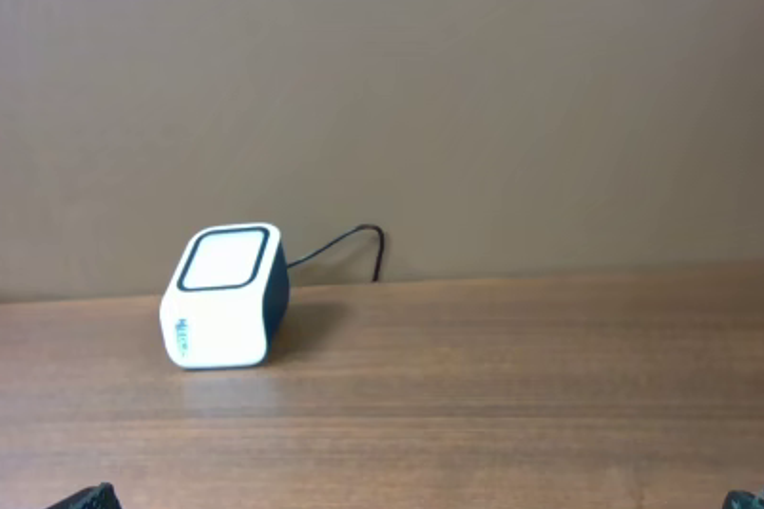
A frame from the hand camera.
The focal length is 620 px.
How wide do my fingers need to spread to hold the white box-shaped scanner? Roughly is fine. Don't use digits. One hundred four millimetres
